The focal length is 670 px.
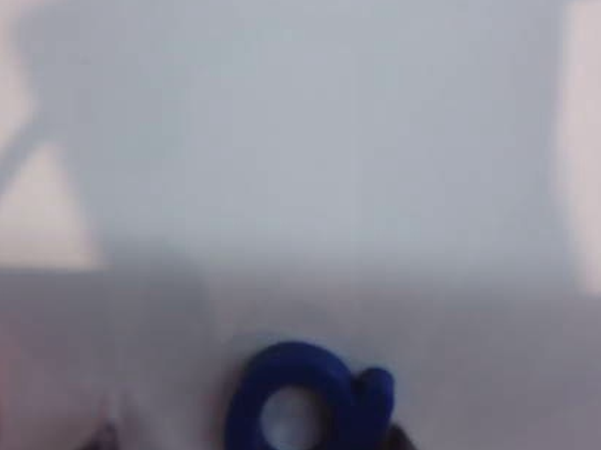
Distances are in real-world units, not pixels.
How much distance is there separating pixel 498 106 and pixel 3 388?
0.284ft

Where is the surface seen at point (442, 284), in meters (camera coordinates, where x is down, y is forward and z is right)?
(0.009, 0.097, 0.021)

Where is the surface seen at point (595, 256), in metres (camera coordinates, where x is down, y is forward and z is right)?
(0.004, 0.094, 0.041)

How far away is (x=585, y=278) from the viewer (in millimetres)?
95

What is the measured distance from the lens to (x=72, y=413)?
4.27 inches

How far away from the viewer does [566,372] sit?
0.098m

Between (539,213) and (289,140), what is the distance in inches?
1.44

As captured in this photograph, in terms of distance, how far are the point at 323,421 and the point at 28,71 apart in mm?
67

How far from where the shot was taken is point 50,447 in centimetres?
11.0

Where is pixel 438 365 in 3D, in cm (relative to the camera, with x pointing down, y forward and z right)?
(2.1, 10.0, 2.0)

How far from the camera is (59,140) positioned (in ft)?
0.320

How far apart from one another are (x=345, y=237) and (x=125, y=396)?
43 millimetres

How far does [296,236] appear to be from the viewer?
9.7 centimetres

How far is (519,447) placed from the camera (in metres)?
0.102

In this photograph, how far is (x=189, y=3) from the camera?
0.091 meters

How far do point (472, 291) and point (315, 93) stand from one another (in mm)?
36

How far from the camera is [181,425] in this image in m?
0.107
